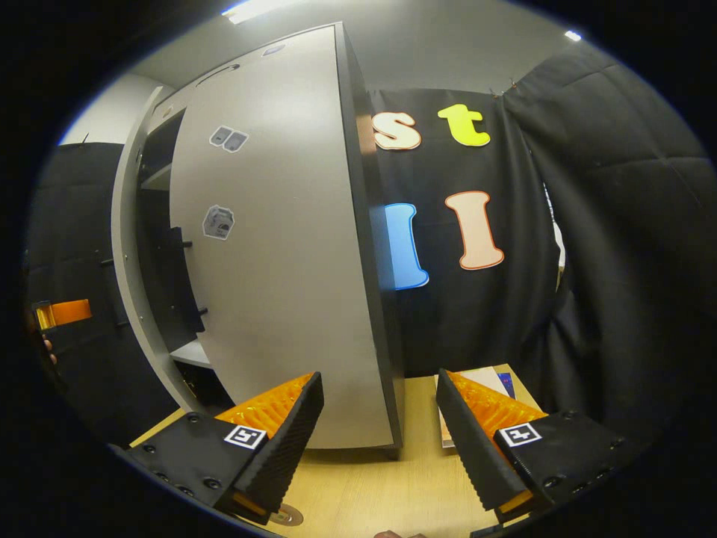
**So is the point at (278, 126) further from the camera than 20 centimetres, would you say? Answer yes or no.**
yes

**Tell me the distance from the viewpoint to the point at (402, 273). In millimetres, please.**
735

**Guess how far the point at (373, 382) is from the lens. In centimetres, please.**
30.2

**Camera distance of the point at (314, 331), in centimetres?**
29.1

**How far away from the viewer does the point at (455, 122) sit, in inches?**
29.9

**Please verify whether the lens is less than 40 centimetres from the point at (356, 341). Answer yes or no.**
yes

